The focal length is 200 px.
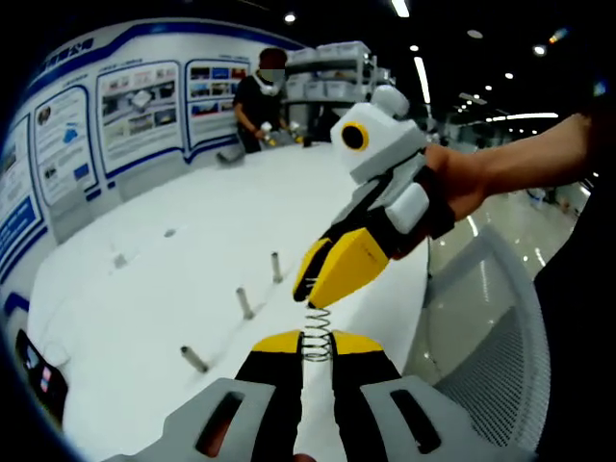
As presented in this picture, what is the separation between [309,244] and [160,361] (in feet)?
1.187

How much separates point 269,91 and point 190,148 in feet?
3.984

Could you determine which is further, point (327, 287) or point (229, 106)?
point (229, 106)

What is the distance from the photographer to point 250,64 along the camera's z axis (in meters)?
1.932

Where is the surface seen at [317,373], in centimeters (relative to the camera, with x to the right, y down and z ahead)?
(0.7, 17.0, 21.1)

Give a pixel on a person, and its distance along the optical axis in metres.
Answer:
(261, 96), 1.256 metres

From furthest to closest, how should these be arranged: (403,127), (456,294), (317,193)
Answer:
(317,193) → (456,294) → (403,127)

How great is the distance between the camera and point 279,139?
5.037 feet

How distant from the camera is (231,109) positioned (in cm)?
208.5

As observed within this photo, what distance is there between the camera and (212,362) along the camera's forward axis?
21.0 cm

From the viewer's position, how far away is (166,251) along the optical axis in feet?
1.307

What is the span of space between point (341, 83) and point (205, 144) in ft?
5.848

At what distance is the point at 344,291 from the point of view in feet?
0.351

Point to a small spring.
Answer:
(317, 330)

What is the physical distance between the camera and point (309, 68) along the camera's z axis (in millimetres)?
2098

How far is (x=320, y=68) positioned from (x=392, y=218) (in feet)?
9.848

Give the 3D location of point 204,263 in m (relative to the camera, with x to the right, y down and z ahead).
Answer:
(-0.218, 0.056, 0.376)

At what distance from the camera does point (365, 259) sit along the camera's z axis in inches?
4.24

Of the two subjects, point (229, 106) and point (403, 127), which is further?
point (229, 106)
